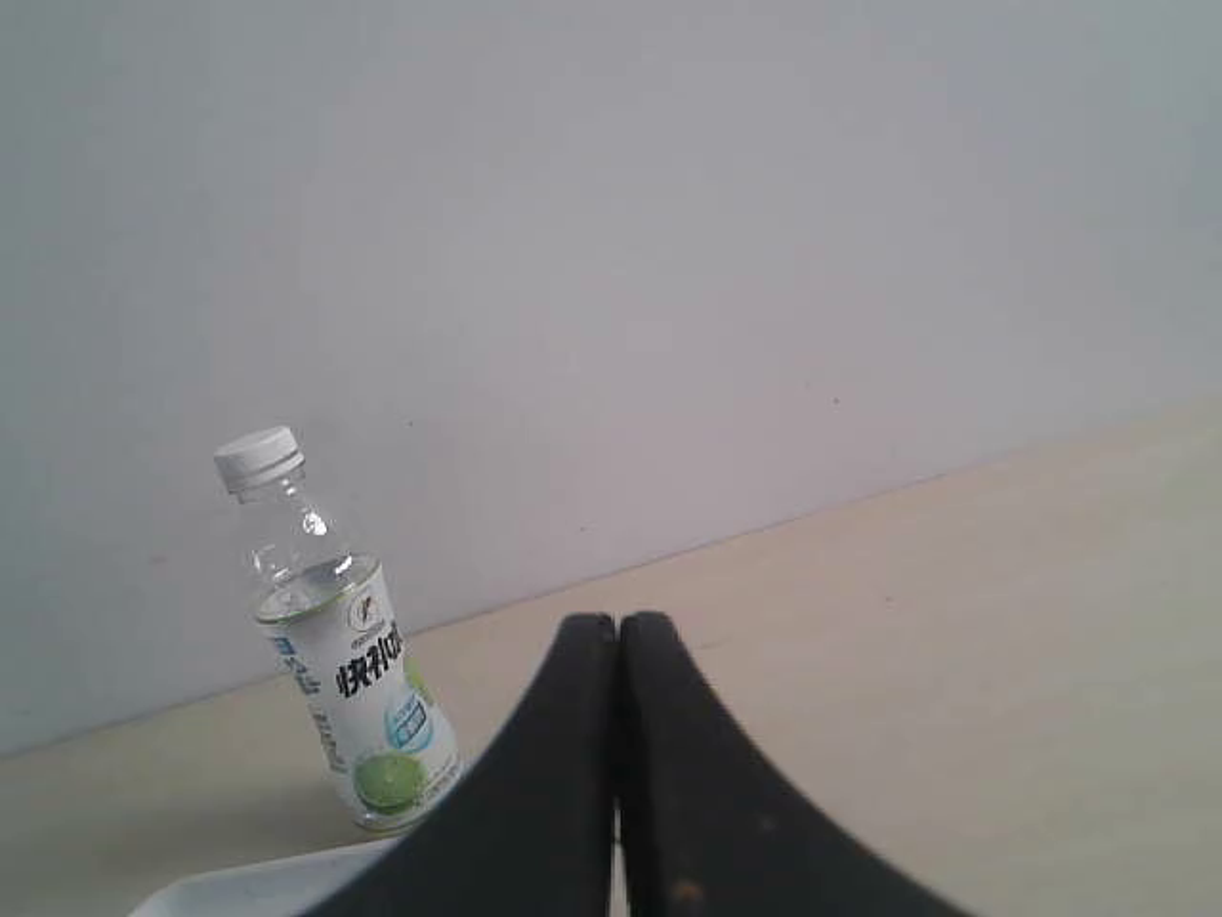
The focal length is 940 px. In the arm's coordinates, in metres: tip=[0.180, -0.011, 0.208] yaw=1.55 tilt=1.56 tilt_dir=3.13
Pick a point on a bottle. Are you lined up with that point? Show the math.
Bottle: pixel (344, 667)
Where the gripper would land if lowered vertically: below the picture
Error right in the picture ~ -0.190 m
Error up in the picture ~ 0.295 m
Picture right, in the arm's axes = (cos(yaw), sin(yaw)) = (cos(1.55), sin(1.55)) = (0.021, 1.000)
Picture up, in the arm's axes = (-sin(yaw), cos(yaw)) = (-1.000, 0.021)
Move = error right * picture right + error up * picture up = -0.190 * (0.021, 1.000) + 0.295 * (-1.000, 0.021) = (-0.299, -0.184) m
Target = tip + move = (0.180, -0.011) + (-0.299, -0.184) = (-0.119, -0.195) m
Length of the move = sqrt((-0.299)**2 + (-0.184)**2) = 0.351 m
Lined up (within 0.02 m)? 0.351 >= 0.02, so no
